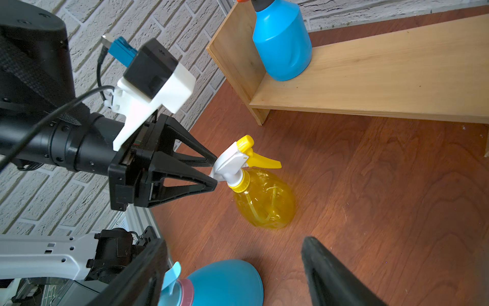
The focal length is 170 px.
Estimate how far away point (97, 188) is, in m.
0.599
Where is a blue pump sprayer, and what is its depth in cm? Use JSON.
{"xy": [281, 36], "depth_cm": 29.5}
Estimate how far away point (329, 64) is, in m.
0.324
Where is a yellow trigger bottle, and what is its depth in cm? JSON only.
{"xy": [263, 196], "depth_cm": 25.6}
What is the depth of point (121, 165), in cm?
14.1
